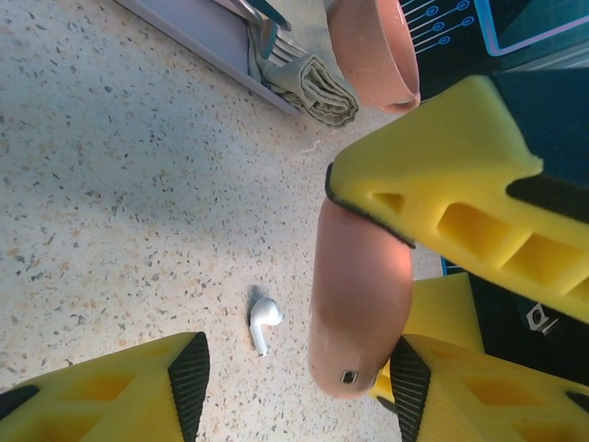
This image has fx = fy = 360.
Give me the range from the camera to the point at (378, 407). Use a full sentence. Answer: The camera is separated from the point at (378, 407) by 327 millimetres.
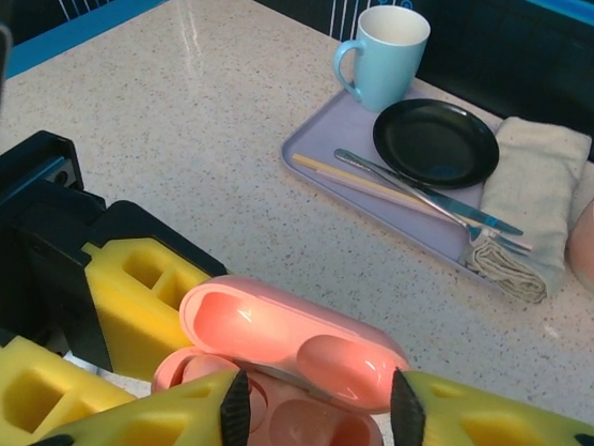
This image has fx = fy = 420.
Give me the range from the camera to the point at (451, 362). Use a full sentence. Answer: The camera is separated from the point at (451, 362) by 361 millimetres.
